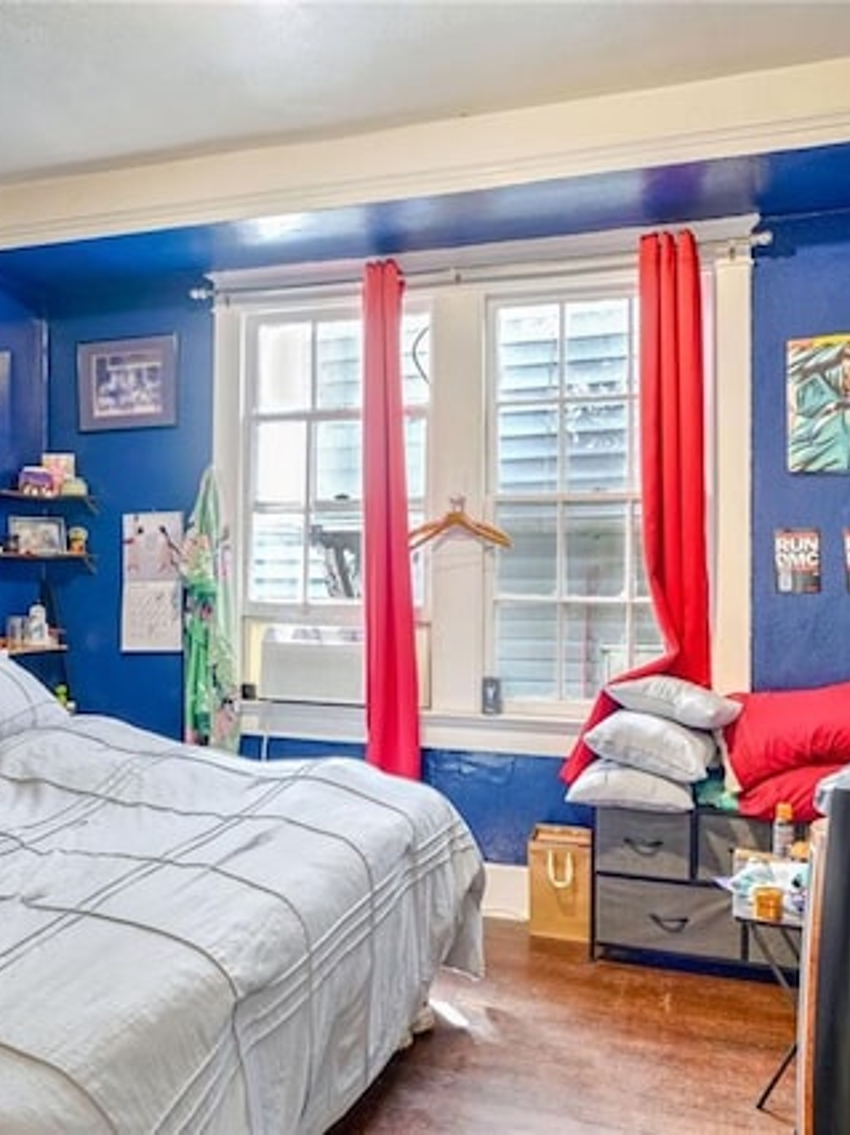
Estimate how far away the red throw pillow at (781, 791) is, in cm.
273.6
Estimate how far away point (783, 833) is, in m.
2.61
